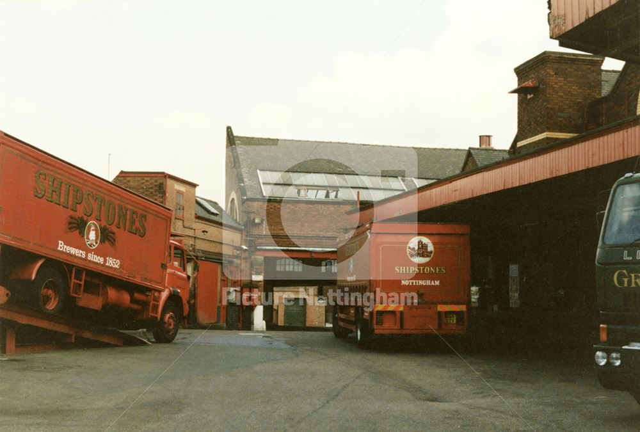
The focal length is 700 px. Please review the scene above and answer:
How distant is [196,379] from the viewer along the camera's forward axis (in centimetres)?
1092

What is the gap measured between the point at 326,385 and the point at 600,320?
4278 mm

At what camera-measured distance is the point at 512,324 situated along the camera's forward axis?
1903cm

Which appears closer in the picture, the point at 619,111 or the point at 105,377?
the point at 105,377

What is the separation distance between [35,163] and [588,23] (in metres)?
11.3

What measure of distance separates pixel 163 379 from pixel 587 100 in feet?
70.4

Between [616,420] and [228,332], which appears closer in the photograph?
[616,420]

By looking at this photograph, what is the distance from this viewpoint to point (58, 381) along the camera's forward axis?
10188 mm

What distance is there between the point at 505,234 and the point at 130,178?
19.0 m

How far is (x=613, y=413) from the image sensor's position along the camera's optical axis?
8.24m

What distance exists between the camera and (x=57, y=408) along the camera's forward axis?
8078 millimetres

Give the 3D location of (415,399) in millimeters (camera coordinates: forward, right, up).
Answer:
(9305, 1262, -2439)

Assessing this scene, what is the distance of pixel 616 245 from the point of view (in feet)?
26.0

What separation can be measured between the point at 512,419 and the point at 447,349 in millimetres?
10428

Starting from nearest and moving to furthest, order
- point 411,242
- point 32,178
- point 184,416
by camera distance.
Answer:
1. point 184,416
2. point 32,178
3. point 411,242

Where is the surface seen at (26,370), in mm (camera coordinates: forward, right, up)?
(11297, -4730, -2486)

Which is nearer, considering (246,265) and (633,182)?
(633,182)

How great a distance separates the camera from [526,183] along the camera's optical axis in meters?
14.0

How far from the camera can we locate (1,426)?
22.5ft

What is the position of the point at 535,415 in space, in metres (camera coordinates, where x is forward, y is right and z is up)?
(8.08, 2.48, -2.30)

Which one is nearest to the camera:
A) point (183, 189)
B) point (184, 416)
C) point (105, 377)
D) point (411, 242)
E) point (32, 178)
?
point (184, 416)

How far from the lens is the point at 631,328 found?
7406mm

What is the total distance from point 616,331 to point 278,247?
3206 centimetres
